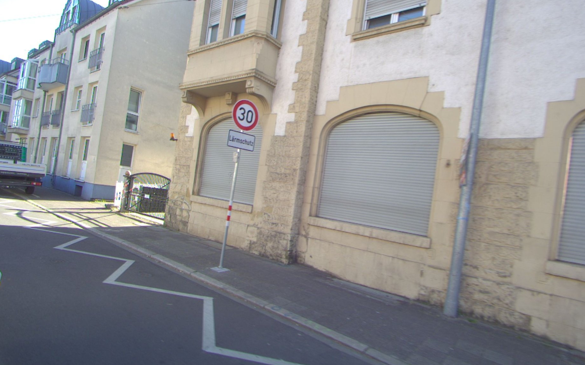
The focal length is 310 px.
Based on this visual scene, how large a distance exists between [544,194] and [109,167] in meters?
16.6

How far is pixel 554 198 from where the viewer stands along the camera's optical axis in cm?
459

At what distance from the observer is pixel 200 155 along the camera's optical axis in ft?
32.1

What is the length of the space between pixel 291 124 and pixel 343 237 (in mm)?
2813

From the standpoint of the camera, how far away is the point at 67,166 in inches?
709

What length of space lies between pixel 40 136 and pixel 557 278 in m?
27.0

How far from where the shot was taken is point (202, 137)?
9.75 metres

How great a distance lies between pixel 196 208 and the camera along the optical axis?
9459mm

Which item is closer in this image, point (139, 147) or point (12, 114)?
point (139, 147)

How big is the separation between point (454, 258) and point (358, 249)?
1888 mm

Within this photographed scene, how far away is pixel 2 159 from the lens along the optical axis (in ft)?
50.6

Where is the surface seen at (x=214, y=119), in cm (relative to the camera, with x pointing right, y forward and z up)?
(-230, 946, 180)

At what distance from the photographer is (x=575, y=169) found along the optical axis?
181 inches

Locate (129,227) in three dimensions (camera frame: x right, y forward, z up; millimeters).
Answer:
(-4987, 9691, -1344)

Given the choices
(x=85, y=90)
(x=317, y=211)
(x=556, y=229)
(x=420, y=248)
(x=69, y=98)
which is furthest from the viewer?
(x=69, y=98)

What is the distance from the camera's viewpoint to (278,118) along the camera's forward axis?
25.5 ft

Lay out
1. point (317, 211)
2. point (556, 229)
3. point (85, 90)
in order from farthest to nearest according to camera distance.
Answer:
point (85, 90) > point (317, 211) > point (556, 229)

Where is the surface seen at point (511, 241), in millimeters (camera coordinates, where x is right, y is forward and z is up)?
(3396, 4820, -891)

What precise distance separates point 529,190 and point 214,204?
23.3 ft

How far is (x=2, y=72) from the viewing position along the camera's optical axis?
35735 mm

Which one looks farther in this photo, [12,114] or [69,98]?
[12,114]

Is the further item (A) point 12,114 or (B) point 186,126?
(A) point 12,114

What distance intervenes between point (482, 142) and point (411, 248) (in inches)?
83.3
